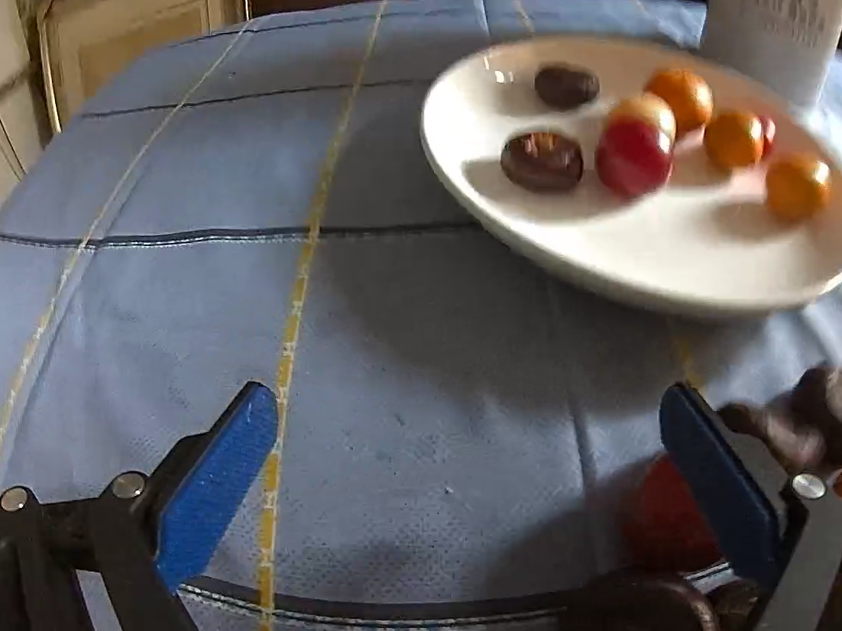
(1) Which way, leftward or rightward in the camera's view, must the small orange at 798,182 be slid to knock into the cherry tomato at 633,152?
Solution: leftward
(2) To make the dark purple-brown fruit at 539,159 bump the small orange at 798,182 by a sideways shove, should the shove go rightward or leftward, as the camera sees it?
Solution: rightward
